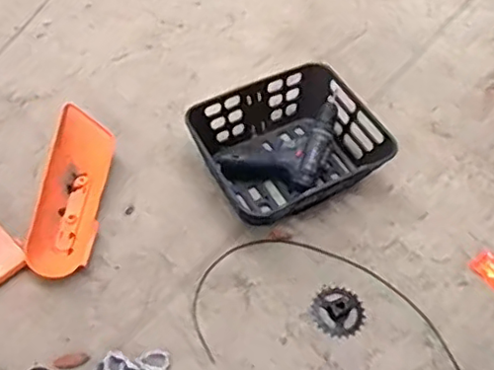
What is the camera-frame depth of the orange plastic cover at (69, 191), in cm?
109.0
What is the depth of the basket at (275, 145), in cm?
113.7
